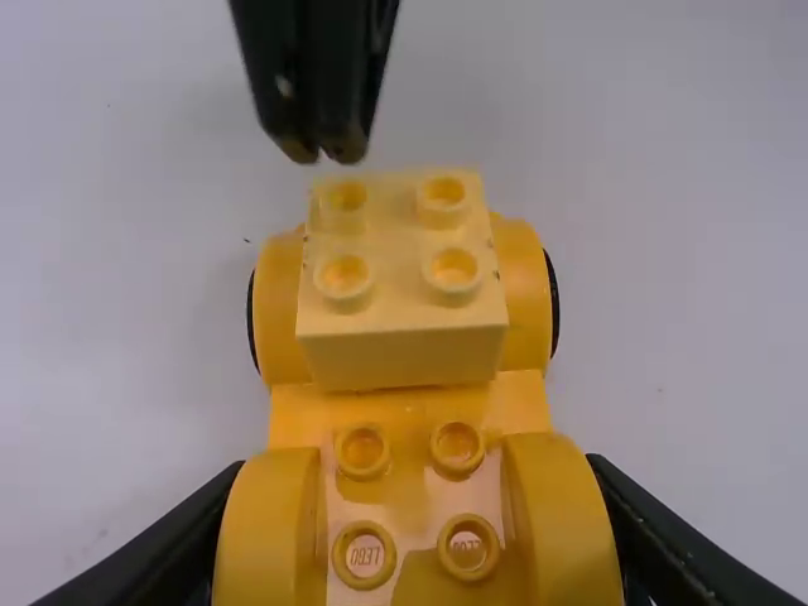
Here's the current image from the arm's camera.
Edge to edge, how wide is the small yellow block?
3.1 cm.

